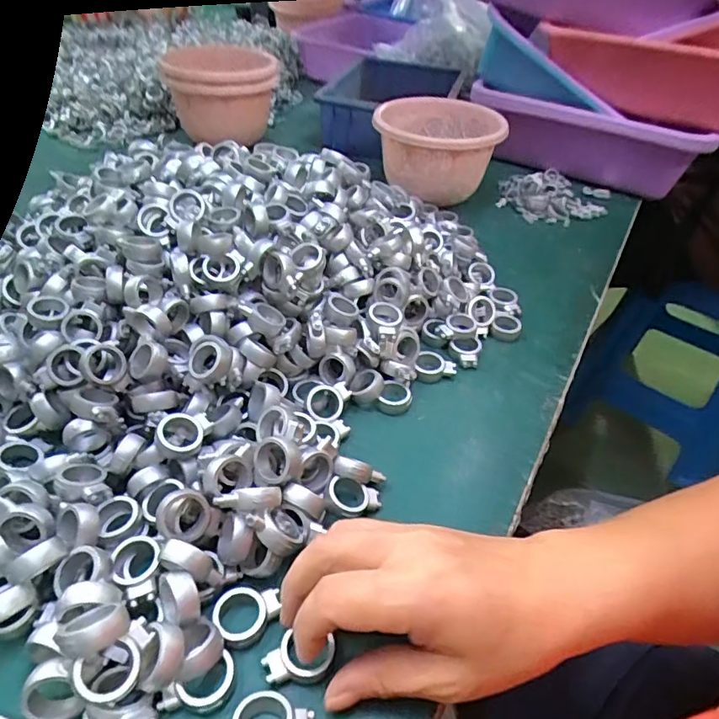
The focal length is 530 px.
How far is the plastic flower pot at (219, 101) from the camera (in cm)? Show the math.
Endpoints: (160, 73), (280, 73)
True size ≈ 16.4 cm
Apparent size = 280 - 160 = 120 px
Distance from the camera = focal length × true size / apparent size = 530 × 16.4 / 120 = 72.4 cm
